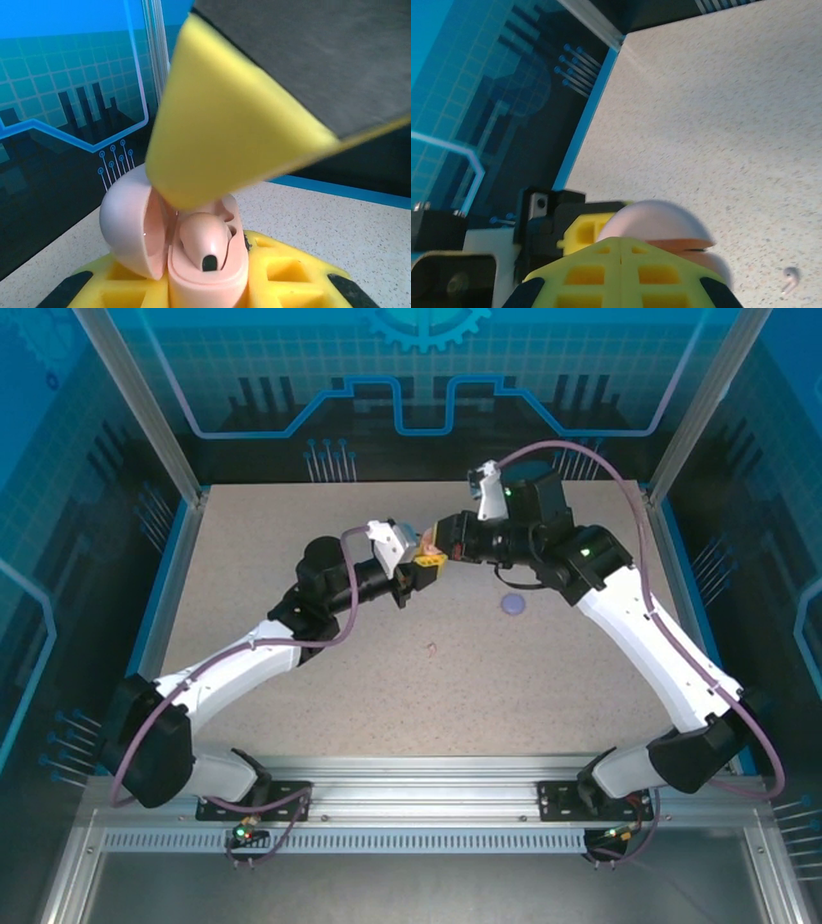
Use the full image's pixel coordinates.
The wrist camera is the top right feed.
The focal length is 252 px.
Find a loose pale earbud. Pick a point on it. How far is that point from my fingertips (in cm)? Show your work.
Where the fingertips would meet: at (621, 249), depth: about 9.3 cm
Loose pale earbud: at (791, 280), depth: about 33.0 cm
Ahead = object depth - fingertip depth = 33.0 - 9.3 = 23.7 cm
Right of the fingertips: about 23.0 cm
Down from the fingertips: about 13.0 cm
Total distance = sqrt(ahead^2 + right^2 + down^2) = sqrt(23.7^2 + 23.0^2 + 13.0^2) = 35.5 cm
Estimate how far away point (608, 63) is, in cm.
82.0
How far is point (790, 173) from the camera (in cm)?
37.1
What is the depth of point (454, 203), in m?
0.625
